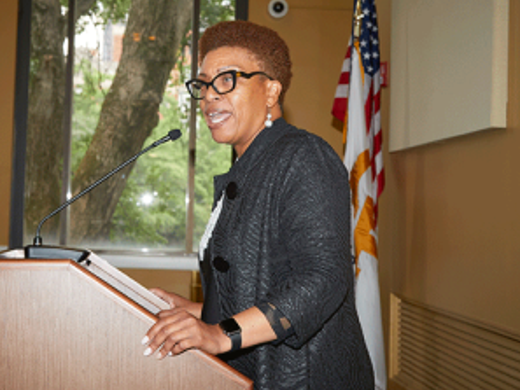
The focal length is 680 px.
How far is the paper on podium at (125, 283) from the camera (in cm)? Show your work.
Edge pixels: (87, 257), (164, 310)
True span ≈ 22.0 cm
Span in the image = √((164 − 87)² + (310 − 257)²) = 93 px
Distance = focal length × true span / span in the image = 680 × 22.0 / 93 = 160.9 cm
